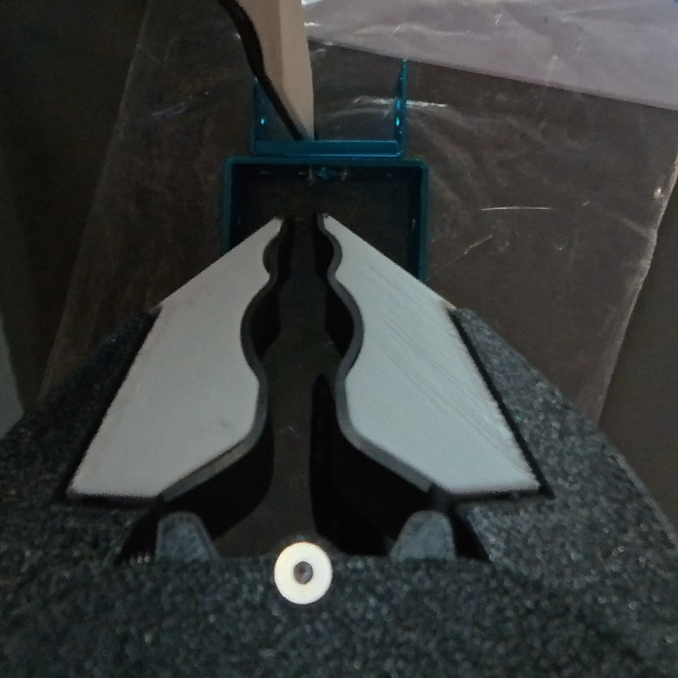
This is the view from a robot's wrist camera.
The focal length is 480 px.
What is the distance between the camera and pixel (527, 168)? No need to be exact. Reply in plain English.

The distance between the lens and pixel (527, 168) is 6 inches.

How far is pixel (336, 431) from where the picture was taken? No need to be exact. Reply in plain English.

From where the picture was taken, pixel (336, 431) is about 3 inches away.

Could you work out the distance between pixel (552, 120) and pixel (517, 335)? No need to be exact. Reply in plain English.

Straight-line distance, pixel (552, 120) to pixel (517, 335): 3 inches.

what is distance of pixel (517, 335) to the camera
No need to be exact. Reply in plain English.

From where the picture was taken, pixel (517, 335) is about 6 inches away.

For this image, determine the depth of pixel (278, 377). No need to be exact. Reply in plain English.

Pixel (278, 377) appears at a camera distance of 6 inches.

